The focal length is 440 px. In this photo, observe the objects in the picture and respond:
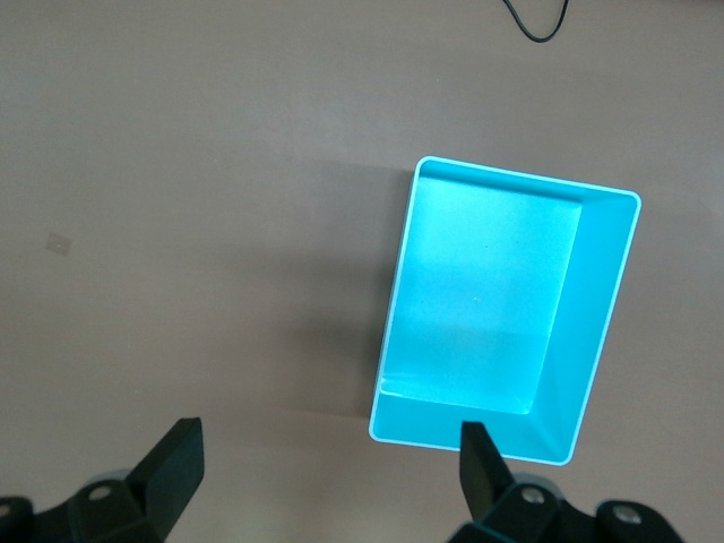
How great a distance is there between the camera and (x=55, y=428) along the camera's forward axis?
1.954ft

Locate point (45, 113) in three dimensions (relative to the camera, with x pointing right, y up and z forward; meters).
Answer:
(-0.388, 0.194, 0.527)

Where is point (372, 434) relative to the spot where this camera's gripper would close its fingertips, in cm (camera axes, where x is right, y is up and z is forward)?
(2.0, -13.0, 35.0)

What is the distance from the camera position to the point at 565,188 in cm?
49.2

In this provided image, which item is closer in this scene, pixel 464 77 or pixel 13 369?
pixel 464 77

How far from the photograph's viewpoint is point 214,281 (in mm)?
565

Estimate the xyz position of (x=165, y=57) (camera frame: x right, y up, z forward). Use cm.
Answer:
(-23.8, 25.9, 51.9)

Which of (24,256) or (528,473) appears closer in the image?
(24,256)

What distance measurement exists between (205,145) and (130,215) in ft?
0.430

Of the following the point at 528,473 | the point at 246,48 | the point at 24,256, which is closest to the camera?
the point at 246,48

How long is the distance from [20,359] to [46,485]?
7.38 inches

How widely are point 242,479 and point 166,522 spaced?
0.551m

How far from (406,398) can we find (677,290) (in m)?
0.391

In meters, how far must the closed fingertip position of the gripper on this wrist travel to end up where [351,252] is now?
0.408

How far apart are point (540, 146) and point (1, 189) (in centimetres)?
67.4

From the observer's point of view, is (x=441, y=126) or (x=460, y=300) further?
(x=460, y=300)

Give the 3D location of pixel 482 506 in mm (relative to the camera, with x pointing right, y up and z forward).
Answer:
(32, -64, 119)

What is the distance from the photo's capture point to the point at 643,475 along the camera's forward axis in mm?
626

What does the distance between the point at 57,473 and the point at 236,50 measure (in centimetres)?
62.0

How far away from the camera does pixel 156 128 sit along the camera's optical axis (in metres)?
0.532

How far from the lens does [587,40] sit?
525 mm

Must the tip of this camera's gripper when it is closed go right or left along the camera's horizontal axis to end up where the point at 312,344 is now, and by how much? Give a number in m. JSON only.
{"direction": "left", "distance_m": 0.058}

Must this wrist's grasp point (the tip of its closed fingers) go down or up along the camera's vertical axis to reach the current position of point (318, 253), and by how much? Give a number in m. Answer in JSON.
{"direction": "up", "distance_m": 0.084}

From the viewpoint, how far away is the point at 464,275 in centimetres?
57.1

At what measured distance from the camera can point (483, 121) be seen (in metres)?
0.539

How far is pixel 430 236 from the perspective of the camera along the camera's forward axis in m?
0.562

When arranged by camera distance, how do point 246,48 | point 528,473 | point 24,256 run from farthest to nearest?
point 528,473, point 24,256, point 246,48
